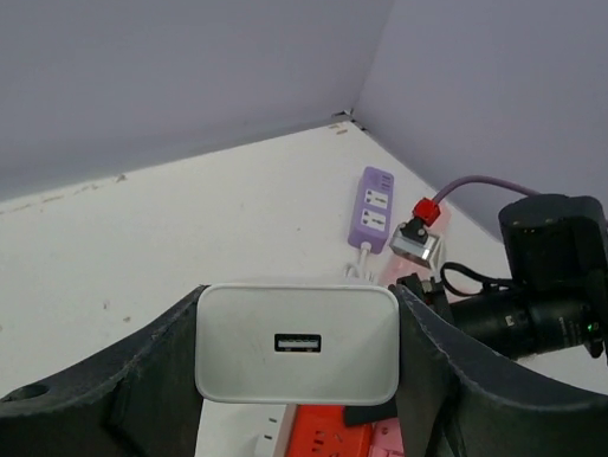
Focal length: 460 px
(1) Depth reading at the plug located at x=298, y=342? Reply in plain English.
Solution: The photo places the plug located at x=298, y=342 at a depth of 4.8 in.
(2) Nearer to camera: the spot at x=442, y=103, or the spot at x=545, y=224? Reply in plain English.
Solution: Between the spot at x=545, y=224 and the spot at x=442, y=103, the nearer to the camera turns out to be the spot at x=545, y=224.
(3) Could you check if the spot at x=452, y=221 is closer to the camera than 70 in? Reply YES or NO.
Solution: YES
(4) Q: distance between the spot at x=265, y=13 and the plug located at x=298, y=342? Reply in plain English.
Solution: Measured in 3D, the distance from the spot at x=265, y=13 to the plug located at x=298, y=342 is 23.8 in.
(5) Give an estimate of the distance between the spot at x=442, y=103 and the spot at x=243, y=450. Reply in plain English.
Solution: A straight line from the spot at x=442, y=103 to the spot at x=243, y=450 would be 24.9 in long.
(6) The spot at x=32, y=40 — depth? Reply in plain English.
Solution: The z-distance from the camera to the spot at x=32, y=40 is 18.6 in.
